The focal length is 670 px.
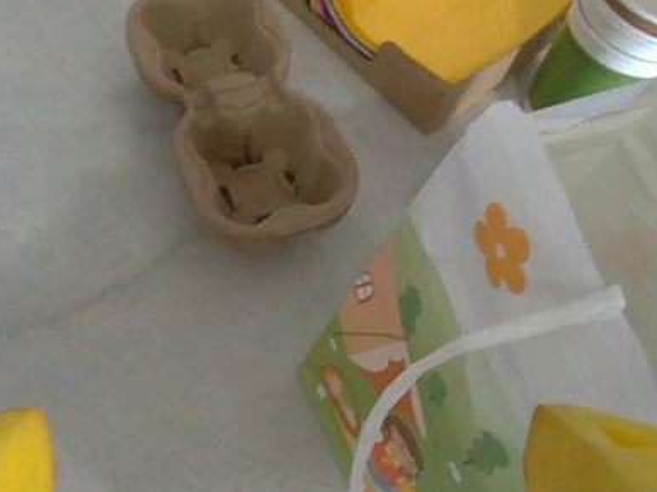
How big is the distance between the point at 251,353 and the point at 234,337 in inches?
0.55

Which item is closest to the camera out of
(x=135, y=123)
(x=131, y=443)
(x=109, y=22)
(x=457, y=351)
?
(x=457, y=351)

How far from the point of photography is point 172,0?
45.9cm

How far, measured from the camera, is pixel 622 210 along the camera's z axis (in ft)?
0.985

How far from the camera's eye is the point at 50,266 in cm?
40.6

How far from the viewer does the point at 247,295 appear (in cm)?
42.8

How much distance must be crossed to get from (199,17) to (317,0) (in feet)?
0.322

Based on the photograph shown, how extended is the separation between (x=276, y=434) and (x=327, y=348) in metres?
0.070

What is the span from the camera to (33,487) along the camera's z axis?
3.44 inches

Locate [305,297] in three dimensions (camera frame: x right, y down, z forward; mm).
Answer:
(-15, 32, 436)

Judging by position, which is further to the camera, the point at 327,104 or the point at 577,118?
the point at 327,104

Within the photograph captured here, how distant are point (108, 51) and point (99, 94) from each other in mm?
42

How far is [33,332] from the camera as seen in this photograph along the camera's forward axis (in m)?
0.386

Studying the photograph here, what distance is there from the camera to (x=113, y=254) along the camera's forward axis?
41.9cm

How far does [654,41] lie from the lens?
1.410 feet

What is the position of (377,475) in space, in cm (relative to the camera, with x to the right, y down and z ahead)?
(2.4, 11.6, 35.2)

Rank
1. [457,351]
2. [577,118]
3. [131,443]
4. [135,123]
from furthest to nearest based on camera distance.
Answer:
[135,123], [131,443], [577,118], [457,351]

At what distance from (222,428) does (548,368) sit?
9.93 inches

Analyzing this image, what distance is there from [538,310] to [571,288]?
0.014 m

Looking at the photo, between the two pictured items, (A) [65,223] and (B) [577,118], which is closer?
(B) [577,118]

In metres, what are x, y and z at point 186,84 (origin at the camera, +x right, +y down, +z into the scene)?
(-0.103, -0.117, 0.471)

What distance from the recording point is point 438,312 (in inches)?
9.29

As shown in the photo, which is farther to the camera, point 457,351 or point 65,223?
point 65,223
